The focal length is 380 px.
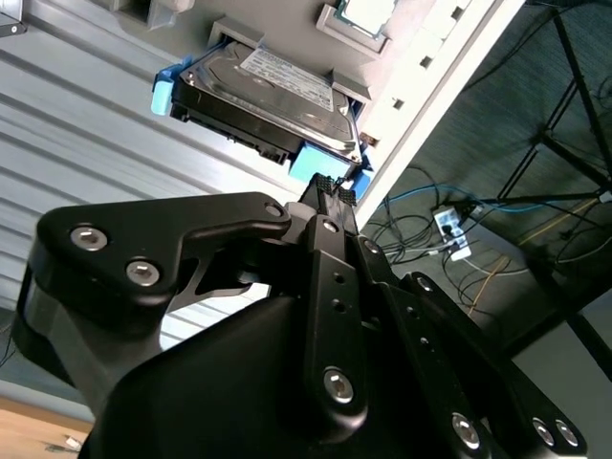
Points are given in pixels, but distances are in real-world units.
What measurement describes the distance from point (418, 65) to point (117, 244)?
30.6 cm

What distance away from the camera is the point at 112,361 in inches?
2.57

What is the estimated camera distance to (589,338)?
3.366 ft

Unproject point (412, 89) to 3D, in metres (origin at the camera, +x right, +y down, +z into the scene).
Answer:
(0.093, -0.119, 0.324)

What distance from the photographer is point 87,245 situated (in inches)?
2.77

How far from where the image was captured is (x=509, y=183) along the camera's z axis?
118.8 centimetres

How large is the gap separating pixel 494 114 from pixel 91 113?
1125mm

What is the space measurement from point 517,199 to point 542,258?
0.446 meters

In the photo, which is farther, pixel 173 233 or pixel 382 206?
pixel 382 206

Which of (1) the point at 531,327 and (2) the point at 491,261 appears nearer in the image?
(2) the point at 491,261

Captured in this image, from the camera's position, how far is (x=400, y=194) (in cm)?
129.6

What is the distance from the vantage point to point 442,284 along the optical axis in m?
1.500

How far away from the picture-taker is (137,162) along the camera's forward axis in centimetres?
36.9

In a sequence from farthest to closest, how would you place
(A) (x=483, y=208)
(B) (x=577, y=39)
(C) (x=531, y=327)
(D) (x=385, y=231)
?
(C) (x=531, y=327) → (D) (x=385, y=231) → (A) (x=483, y=208) → (B) (x=577, y=39)

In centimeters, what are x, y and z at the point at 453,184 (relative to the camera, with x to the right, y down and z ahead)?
(50.0, -14.6, 126.4)

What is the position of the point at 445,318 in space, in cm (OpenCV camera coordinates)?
(3.9, 2.6, 10.6)

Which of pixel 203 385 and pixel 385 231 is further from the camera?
pixel 385 231

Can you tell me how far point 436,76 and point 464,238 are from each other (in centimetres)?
112.7

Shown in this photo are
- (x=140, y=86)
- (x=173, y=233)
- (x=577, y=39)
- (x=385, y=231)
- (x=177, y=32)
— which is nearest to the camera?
(x=173, y=233)

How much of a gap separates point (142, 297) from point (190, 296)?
30 mm

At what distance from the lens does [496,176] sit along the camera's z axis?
48.76 inches

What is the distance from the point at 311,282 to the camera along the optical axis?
8.9 centimetres

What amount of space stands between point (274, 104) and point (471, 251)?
4.500 feet
